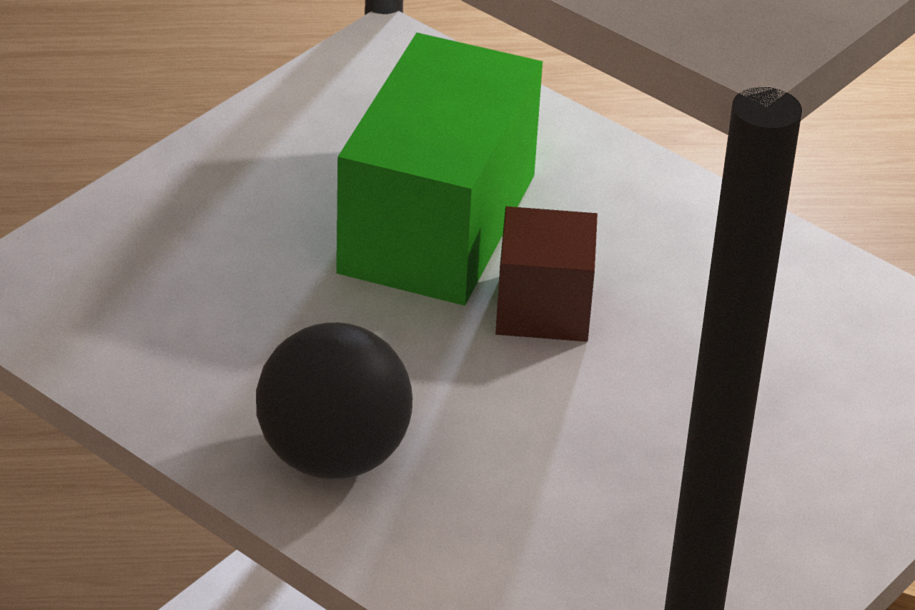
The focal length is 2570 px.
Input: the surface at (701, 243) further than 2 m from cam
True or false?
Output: False
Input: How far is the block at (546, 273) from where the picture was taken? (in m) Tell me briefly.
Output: Close to 0.980 m.
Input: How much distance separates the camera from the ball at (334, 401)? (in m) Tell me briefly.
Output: About 0.899 m.
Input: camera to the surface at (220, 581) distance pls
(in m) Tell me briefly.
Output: Maybe 1.277 m.
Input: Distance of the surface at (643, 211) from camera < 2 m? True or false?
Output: True
